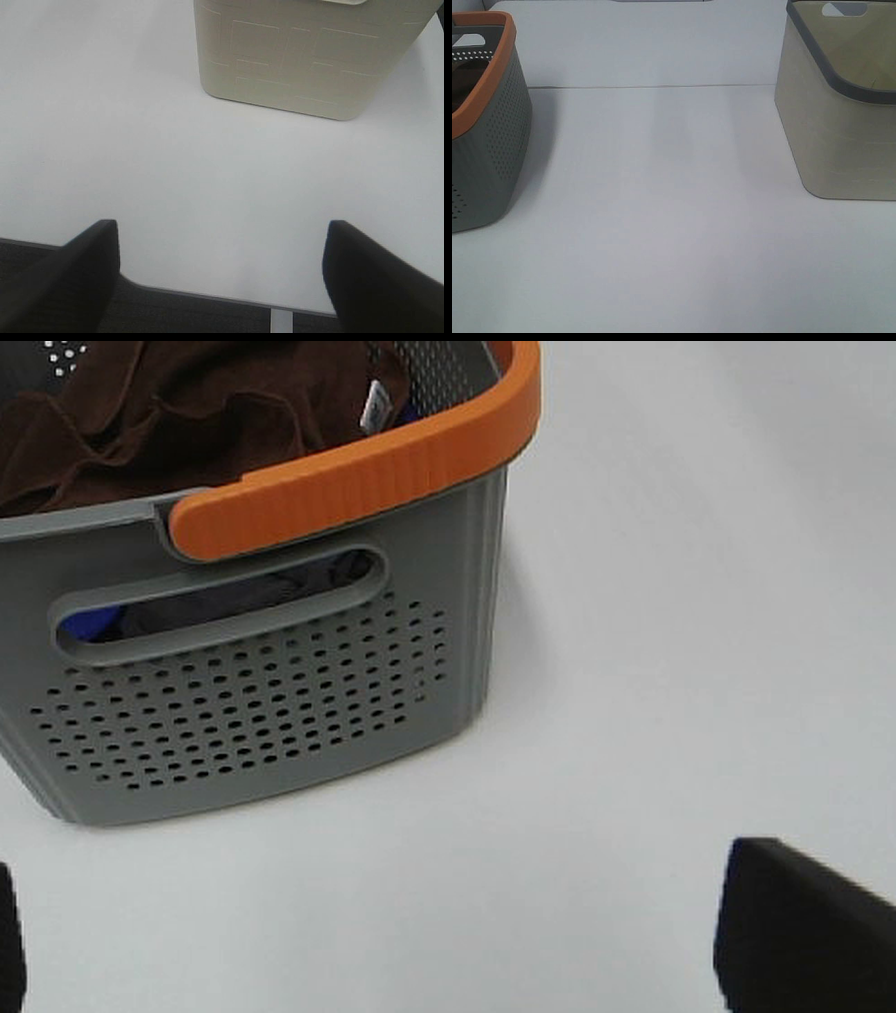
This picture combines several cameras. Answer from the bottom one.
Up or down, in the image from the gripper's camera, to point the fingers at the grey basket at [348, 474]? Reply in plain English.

In this camera frame, the fingers aim at the grey basket at [348, 474] once they move up.

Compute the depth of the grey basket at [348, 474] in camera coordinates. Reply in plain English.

The camera is separated from the grey basket at [348, 474] by 28.4cm.

